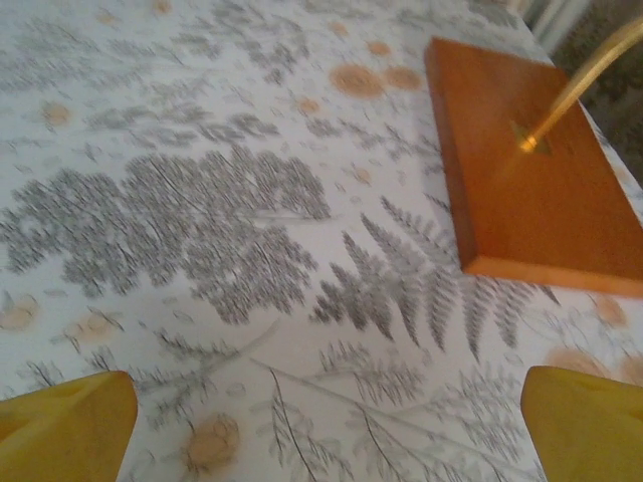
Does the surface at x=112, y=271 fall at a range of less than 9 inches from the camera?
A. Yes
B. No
A
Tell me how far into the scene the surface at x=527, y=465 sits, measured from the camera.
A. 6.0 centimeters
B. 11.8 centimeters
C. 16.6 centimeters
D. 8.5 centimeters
C
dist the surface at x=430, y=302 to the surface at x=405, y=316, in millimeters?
17 millimeters
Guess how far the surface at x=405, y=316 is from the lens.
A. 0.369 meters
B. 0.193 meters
B
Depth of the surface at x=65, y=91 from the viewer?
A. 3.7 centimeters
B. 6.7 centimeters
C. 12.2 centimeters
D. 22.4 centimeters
D
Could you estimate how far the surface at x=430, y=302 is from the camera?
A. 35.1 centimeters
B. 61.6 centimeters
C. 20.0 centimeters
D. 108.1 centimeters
C
